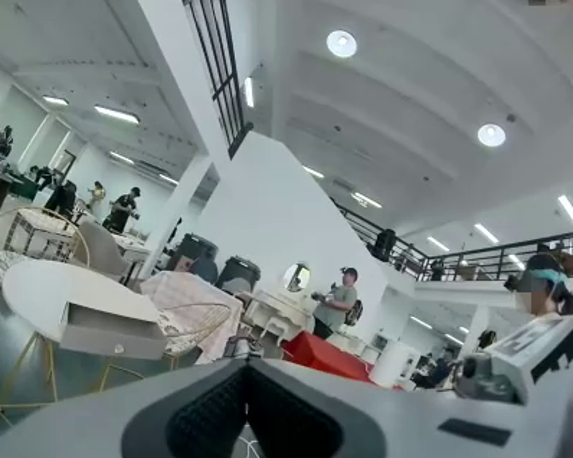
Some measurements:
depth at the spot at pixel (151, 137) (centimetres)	420.7
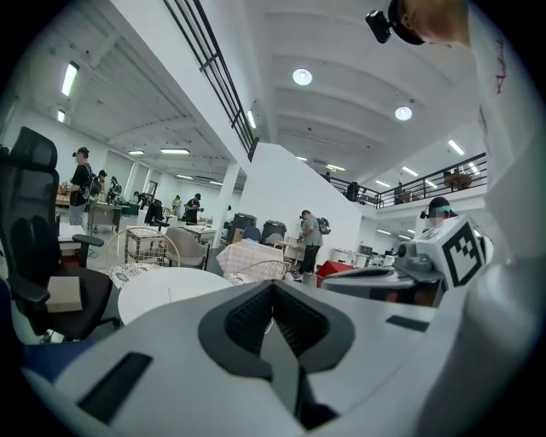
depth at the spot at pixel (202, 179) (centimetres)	556.8
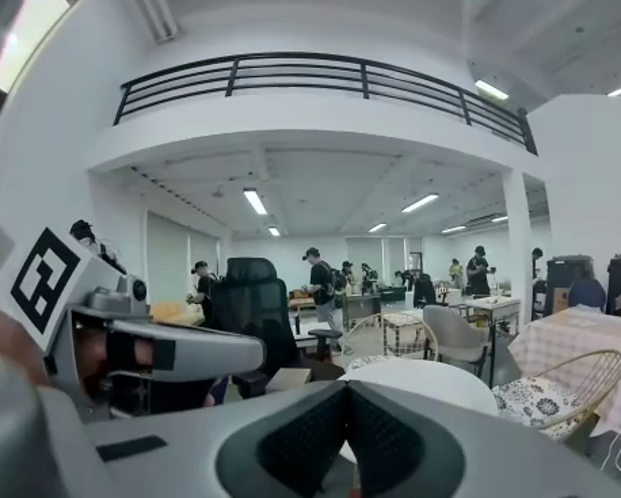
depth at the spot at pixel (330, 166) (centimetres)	309.2
